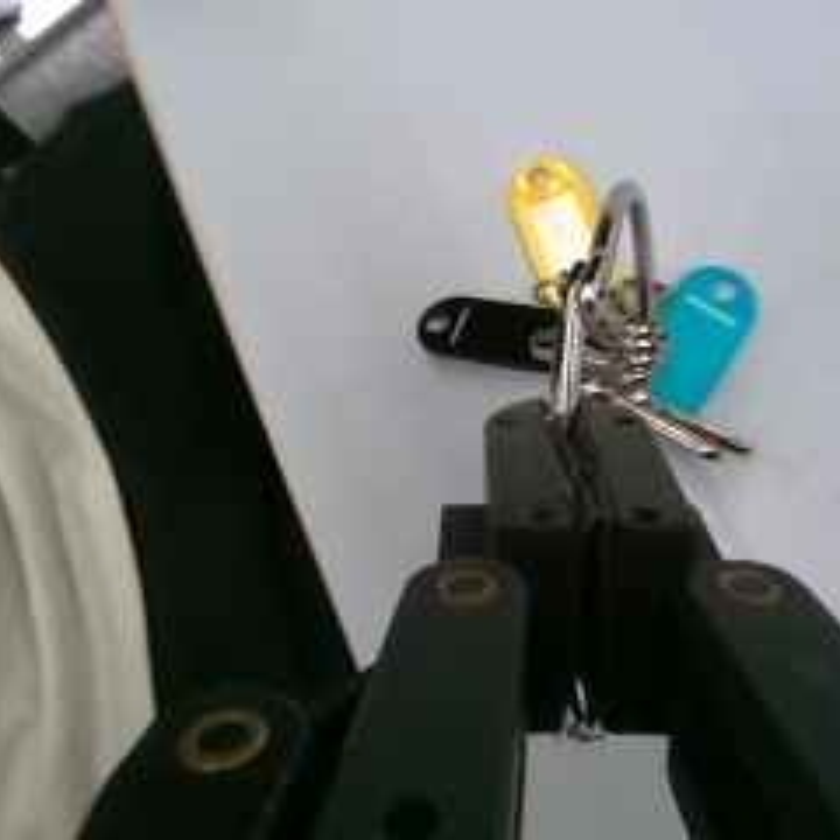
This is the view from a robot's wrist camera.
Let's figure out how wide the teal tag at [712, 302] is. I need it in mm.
Width-wise, the teal tag at [712, 302] comes in at 20mm.
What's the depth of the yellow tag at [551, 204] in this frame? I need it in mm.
Measured from the camera, the yellow tag at [551, 204] is 217mm away.
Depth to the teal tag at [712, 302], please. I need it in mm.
From the lens, the teal tag at [712, 302] is about 194mm away.
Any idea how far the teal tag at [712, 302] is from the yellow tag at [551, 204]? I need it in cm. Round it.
The teal tag at [712, 302] and the yellow tag at [551, 204] sit about 6cm from each other.
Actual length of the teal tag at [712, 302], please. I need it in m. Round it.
Physically, the teal tag at [712, 302] is about 0.04m in length.
